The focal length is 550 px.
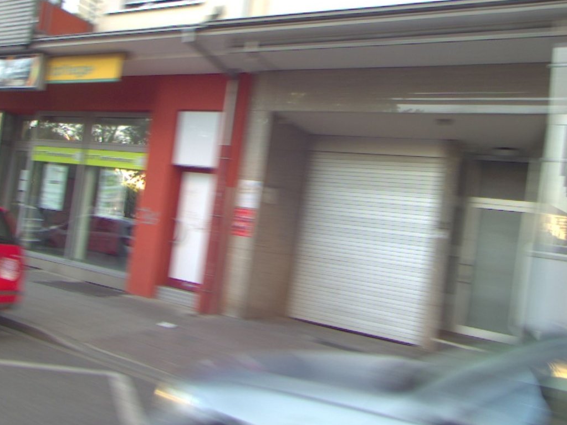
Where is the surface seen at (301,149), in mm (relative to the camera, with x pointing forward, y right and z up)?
(9684, 302, 1074)

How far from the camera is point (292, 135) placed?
9372mm

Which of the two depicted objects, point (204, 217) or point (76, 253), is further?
point (76, 253)

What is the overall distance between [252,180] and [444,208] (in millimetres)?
3069

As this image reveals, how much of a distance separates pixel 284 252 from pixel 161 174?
2531 mm

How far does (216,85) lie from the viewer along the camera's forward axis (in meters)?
9.11

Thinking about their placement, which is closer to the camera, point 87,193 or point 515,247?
point 515,247

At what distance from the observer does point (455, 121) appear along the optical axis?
7.60 metres

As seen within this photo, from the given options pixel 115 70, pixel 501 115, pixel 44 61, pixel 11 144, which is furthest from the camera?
pixel 11 144

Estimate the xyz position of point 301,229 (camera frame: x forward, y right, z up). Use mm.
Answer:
(9928, 321, -299)

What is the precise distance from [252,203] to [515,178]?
4494 millimetres

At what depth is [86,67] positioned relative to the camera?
9.24m

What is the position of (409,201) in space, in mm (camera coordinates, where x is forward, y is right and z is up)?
(9093, 2069, 177)

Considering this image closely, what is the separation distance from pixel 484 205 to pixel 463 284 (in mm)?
1361

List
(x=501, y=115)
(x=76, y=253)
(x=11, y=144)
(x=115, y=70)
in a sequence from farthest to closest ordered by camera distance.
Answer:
(x=11, y=144) > (x=76, y=253) > (x=115, y=70) > (x=501, y=115)

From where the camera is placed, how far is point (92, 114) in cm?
1065

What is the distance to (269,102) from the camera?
8.72 m

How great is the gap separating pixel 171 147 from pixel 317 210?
2.81 metres

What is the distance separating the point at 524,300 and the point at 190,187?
18.3 ft

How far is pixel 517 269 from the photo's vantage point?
9244 mm

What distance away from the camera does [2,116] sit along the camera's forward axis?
12108 millimetres

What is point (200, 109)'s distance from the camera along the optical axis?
920 centimetres

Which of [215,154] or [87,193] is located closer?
[215,154]
